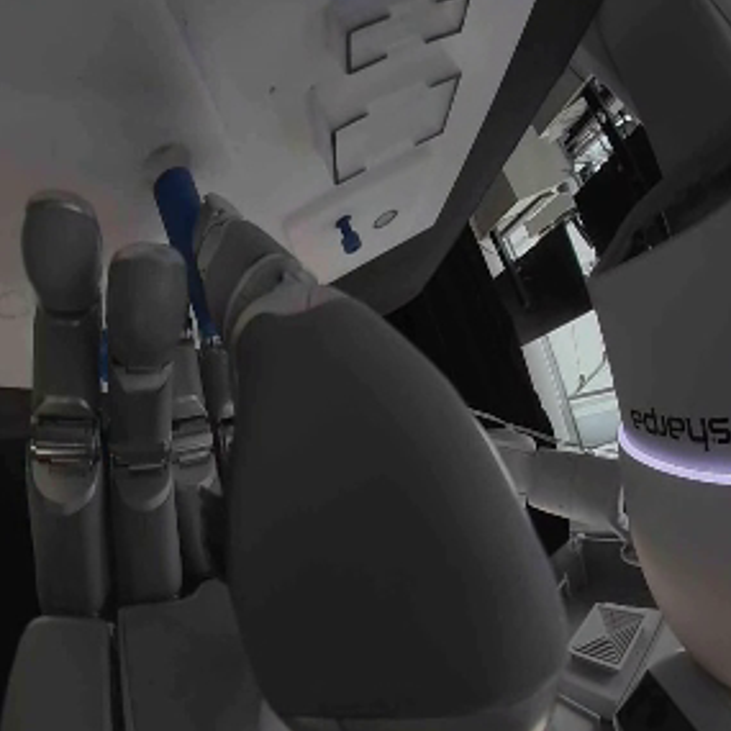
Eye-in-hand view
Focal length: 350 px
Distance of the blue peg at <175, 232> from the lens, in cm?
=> Looks like 10.3 cm.
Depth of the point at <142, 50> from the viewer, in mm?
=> I'd estimate 63 mm.
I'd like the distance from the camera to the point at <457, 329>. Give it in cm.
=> I'd estimate 149.7 cm.
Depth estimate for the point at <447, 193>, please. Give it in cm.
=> I'd estimate 32.3 cm.
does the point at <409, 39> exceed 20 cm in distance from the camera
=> No.
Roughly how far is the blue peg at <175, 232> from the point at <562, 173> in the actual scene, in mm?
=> Around 1790 mm, point to point.
